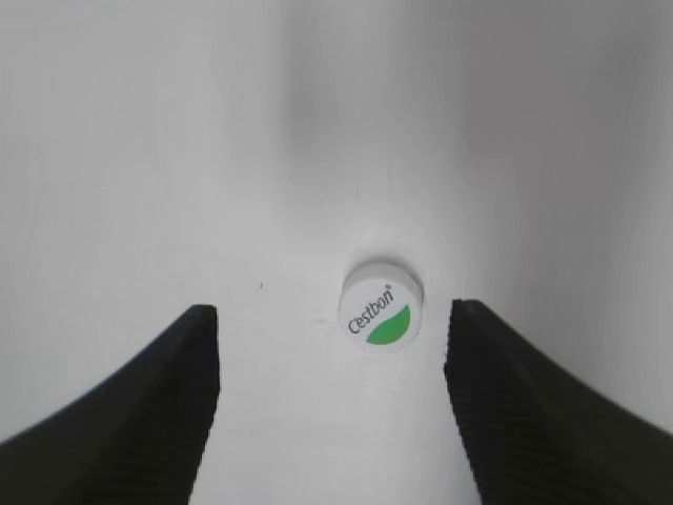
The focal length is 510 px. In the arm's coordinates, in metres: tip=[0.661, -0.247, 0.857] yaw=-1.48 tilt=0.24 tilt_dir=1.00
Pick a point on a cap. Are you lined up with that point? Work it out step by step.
Cap: pixel (381, 305)
Where the gripper would land: (369, 245)
Offset right in the image ~ 0.006 m
Offset up in the image ~ -0.019 m
Image right, in the arm's axes = (cos(yaw), sin(yaw)) = (cos(-1.48), sin(-1.48)) = (0.091, -0.996)
Image up, in the arm's axes = (-sin(yaw), cos(yaw)) = (0.996, 0.091)
Move = offset right * image right + offset up * image up = 0.006 * (0.091, -0.996) + (-0.019) * (0.996, 0.091) = (-0.018, -0.008) m
New position = tip + move = (0.661, -0.247) + (-0.018, -0.008) = (0.643, -0.255) m
Distance to move = sqrt((-0.018)**2 + (-0.008)**2) = 0.01970 m
Lined up (within 0.02 m)? 0.01970 < 0.02, so yes
